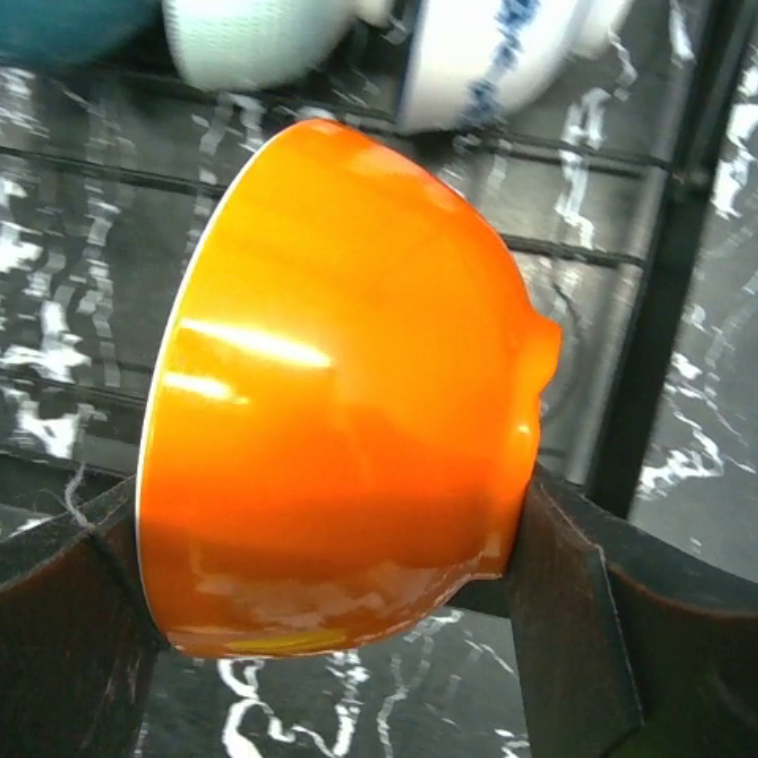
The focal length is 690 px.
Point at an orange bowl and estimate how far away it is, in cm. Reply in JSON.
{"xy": [359, 351], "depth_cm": 10.2}
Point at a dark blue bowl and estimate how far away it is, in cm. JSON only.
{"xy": [5, 32], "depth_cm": 20.3}
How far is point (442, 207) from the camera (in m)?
0.121
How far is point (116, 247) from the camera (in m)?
0.297
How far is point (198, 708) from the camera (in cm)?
32.5
